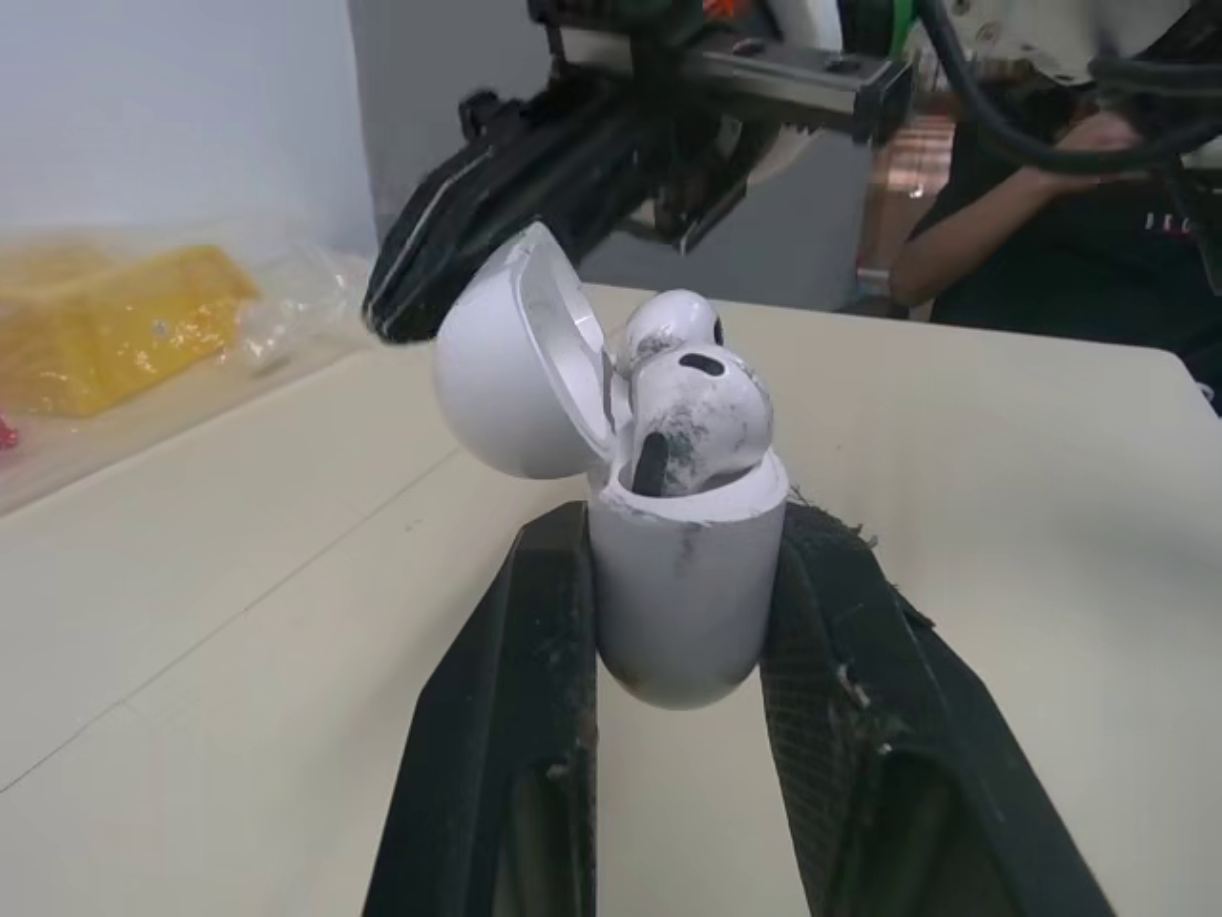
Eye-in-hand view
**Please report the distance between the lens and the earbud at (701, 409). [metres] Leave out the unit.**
0.071

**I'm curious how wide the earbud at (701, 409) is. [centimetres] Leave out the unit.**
1.3

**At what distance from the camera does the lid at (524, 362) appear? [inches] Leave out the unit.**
3.1

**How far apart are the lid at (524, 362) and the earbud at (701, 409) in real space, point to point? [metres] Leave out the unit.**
0.020

